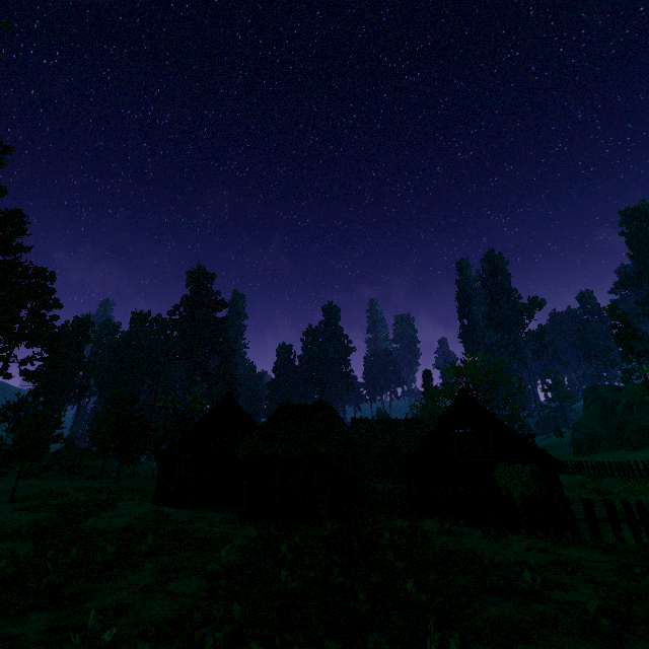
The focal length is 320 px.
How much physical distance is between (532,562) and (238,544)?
350 inches

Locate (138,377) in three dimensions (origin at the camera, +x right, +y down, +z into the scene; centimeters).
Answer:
(-4251, 1216, 7412)

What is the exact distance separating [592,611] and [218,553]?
31.5 ft

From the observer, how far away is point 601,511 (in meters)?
22.4

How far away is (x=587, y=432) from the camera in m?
52.5

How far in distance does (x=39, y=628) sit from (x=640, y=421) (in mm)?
68079

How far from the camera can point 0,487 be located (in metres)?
28.4

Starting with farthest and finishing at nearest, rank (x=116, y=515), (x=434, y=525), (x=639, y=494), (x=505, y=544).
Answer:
(x=639, y=494) → (x=116, y=515) → (x=434, y=525) → (x=505, y=544)

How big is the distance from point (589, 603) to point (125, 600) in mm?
9675

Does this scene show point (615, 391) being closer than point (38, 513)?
No

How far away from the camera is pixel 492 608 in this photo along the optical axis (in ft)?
21.5

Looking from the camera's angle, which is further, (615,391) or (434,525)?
(615,391)

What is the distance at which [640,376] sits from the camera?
70938 millimetres

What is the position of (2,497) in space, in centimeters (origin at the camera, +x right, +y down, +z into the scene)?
(-2476, 1330, 2495)

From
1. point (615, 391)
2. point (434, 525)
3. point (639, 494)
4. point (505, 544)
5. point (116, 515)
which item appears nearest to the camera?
point (505, 544)

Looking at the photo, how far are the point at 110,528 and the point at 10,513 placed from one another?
22.6 feet

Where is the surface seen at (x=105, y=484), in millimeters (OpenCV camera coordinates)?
(-21350, 15604, 31703)

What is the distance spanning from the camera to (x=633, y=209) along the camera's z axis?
78000 millimetres

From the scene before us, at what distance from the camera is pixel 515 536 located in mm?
11492

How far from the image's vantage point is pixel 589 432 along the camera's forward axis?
5228 centimetres

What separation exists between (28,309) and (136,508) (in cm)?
5623

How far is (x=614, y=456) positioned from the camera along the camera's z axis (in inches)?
1783

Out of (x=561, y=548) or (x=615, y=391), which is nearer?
(x=561, y=548)
